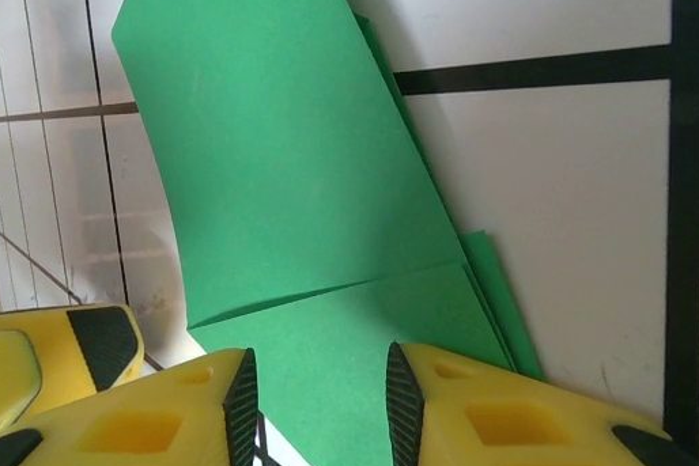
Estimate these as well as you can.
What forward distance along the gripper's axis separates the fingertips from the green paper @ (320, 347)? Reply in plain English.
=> The along-axis distance from the fingertips to the green paper @ (320, 347) works out to 19 millimetres.
